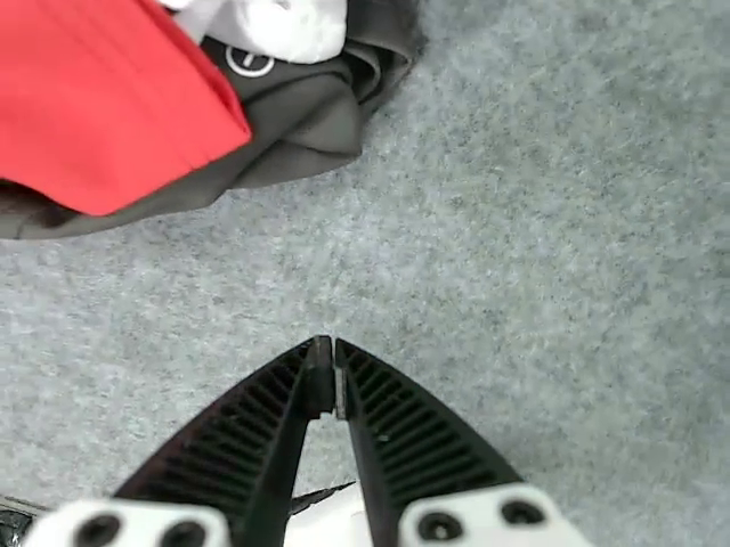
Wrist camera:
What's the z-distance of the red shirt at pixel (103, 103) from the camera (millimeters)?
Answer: 117 millimeters
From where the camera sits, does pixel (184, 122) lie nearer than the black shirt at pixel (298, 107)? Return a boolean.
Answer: True
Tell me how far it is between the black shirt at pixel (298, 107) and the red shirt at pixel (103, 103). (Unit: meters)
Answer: 0.049 meters
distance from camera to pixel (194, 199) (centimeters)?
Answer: 14.8 centimeters
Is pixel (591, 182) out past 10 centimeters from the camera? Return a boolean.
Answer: True
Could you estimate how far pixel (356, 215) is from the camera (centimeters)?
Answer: 20.2 centimeters
